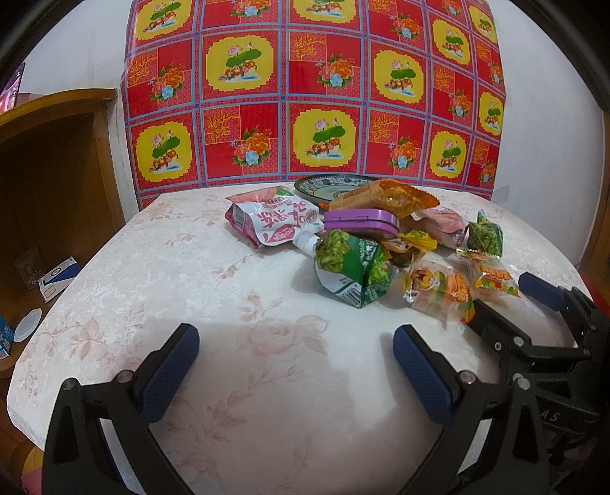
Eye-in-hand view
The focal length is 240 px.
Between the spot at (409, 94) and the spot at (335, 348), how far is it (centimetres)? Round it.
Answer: approximately 47 centimetres
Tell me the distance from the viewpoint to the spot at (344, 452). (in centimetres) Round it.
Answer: approximately 7 centimetres
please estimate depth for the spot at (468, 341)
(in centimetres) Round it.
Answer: approximately 10 centimetres
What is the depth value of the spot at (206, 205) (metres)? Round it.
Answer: approximately 0.29 metres
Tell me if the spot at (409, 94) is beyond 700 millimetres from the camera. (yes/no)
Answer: no
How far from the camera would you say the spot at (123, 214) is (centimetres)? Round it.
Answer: approximately 38 centimetres
